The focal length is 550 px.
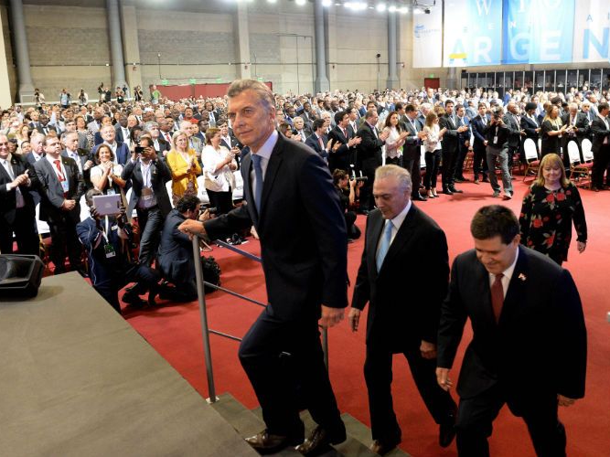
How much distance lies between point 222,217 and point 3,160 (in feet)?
14.8

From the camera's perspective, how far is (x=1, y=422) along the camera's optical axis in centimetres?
217

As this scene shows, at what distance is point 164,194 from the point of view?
6.51 m

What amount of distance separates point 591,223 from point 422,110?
570 centimetres

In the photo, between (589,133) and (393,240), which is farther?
(589,133)

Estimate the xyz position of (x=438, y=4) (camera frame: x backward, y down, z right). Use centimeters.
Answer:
(-2958, -1213, 721)

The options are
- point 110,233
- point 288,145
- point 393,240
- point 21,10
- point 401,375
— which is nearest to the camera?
point 288,145

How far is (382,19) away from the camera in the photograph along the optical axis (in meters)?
36.1

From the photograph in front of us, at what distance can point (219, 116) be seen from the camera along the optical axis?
55.6 feet

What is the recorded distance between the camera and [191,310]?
555 centimetres

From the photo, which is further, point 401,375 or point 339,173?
point 339,173

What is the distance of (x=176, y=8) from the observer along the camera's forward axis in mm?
29306

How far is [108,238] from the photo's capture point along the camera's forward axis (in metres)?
5.06

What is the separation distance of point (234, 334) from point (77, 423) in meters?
2.75

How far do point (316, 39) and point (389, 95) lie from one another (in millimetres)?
11746

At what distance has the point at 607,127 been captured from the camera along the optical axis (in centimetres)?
985

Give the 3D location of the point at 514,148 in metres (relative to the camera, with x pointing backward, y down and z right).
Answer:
(-10.99, -1.61, 4.21)

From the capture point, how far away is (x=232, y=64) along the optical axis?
1239 inches

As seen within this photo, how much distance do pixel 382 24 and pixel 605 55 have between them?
17957mm

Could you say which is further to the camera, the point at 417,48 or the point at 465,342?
the point at 417,48

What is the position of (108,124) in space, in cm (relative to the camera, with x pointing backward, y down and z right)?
(-876, -165, -312)

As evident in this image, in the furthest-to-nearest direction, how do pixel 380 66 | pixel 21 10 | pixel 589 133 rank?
pixel 380 66
pixel 21 10
pixel 589 133

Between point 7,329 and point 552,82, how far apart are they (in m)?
29.8
